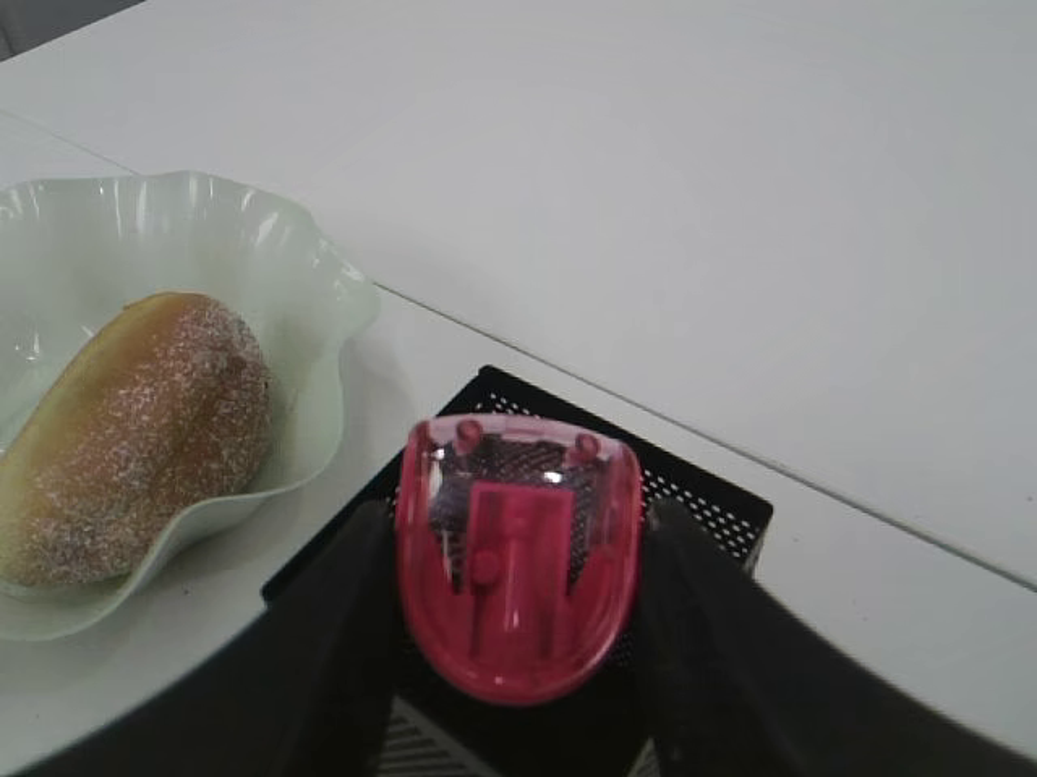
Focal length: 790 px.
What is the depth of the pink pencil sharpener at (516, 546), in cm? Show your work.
Real size ≈ 3.9 cm
Edge pixels: (507, 704), (525, 417)
Size in pixels = sqrt((525 - 507)^2 + (704 - 417)^2) = 288 px
Depth = focal length * real size / size in pixels = 790 * 3.9 / 288 = 10.7 cm
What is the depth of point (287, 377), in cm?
31.7
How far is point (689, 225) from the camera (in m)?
0.408
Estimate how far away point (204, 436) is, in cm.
26.2
